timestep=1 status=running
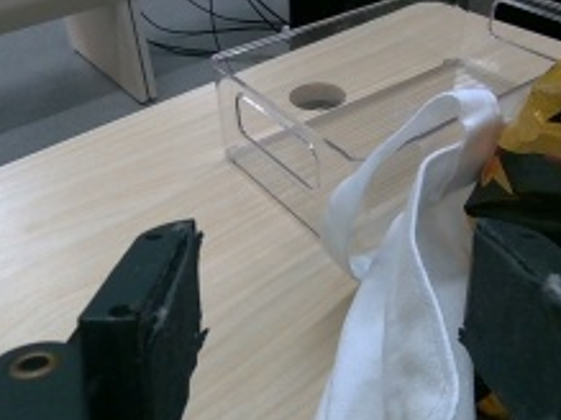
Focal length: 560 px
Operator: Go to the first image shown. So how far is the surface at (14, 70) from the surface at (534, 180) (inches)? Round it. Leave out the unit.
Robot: 84
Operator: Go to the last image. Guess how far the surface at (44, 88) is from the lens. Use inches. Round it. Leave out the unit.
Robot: 74
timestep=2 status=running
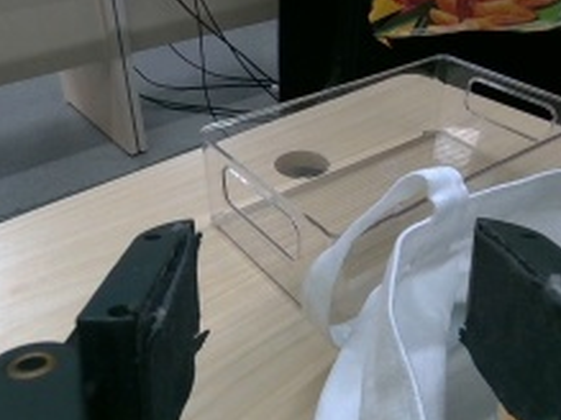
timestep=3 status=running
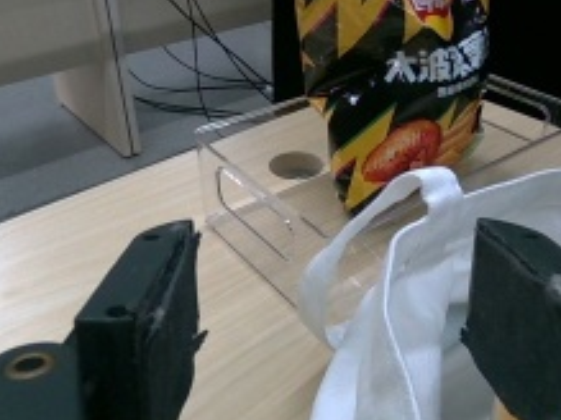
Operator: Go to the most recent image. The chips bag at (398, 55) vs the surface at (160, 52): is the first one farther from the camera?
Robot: No.
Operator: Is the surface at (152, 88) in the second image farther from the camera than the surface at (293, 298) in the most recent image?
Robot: Yes.
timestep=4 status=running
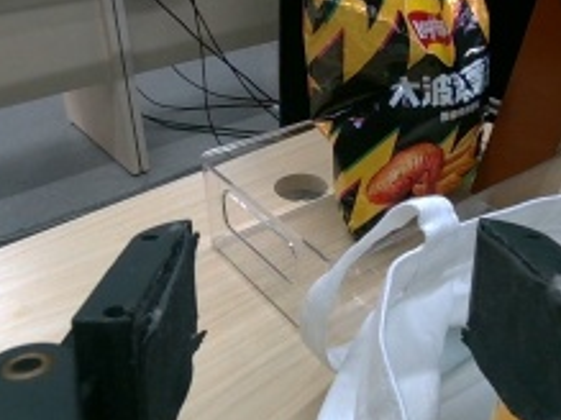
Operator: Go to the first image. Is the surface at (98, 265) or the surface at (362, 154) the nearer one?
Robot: surface at (98, 265)
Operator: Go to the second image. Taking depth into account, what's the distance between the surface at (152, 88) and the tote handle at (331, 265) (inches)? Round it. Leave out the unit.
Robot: 81
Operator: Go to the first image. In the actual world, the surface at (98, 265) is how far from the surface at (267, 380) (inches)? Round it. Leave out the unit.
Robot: 5
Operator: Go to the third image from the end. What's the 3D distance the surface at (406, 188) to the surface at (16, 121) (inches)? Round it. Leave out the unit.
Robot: 82
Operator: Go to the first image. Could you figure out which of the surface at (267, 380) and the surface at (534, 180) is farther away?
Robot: surface at (267, 380)
